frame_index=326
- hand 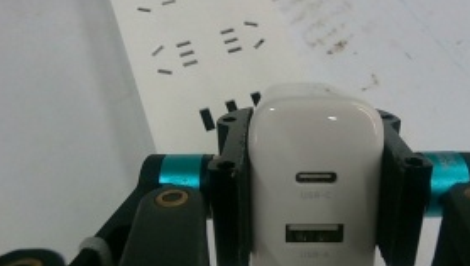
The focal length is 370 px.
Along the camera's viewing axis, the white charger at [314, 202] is nine centimetres out.
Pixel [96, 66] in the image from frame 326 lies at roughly twenty-four centimetres from the camera.
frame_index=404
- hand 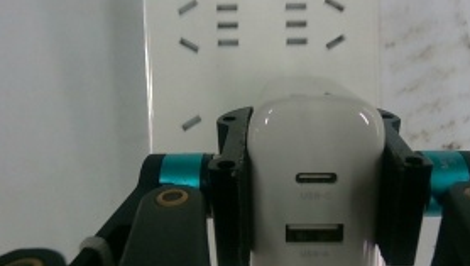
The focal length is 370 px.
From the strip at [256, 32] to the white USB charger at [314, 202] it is seven centimetres.
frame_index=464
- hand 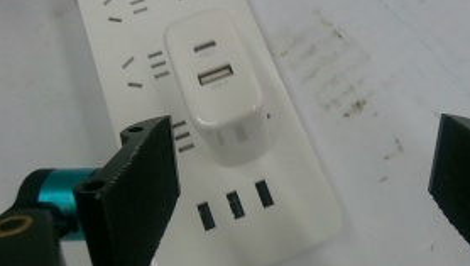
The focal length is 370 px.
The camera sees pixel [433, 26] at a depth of twenty-two centimetres.
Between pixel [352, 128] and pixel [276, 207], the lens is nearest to pixel [276, 207].
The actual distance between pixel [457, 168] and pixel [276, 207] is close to eight centimetres.
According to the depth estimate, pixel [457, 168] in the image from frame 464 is nine centimetres from the camera.
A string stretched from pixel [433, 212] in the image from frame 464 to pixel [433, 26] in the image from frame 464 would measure twelve centimetres.
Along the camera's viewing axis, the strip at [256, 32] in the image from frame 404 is fourteen centimetres out.
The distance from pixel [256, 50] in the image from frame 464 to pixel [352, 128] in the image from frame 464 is seven centimetres.
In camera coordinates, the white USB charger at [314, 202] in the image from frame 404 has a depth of nine centimetres.
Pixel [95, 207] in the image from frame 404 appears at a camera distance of seventeen centimetres.
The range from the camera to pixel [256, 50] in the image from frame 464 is nineteen centimetres.
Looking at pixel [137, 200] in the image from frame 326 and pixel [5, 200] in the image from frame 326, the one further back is pixel [5, 200] in the image from frame 326.
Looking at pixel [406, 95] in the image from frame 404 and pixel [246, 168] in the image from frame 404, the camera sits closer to pixel [246, 168] in the image from frame 404.
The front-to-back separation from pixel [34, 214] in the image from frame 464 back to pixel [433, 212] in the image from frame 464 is eleven centimetres.
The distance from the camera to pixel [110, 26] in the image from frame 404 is seventeen centimetres.
